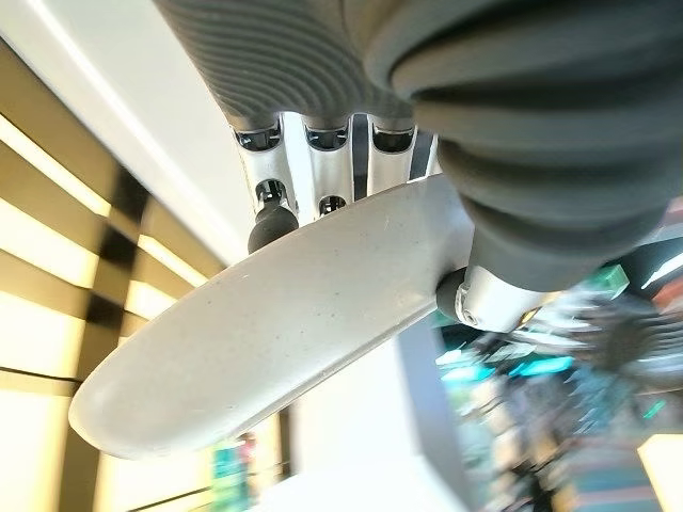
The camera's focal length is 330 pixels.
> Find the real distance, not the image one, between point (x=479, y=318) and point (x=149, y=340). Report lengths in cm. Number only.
8.7
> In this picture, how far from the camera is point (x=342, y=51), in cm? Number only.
6.9
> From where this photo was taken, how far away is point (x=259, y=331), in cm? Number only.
8.9
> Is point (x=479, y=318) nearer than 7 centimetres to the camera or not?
no
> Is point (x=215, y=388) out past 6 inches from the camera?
no
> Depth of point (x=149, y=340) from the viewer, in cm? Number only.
8.3
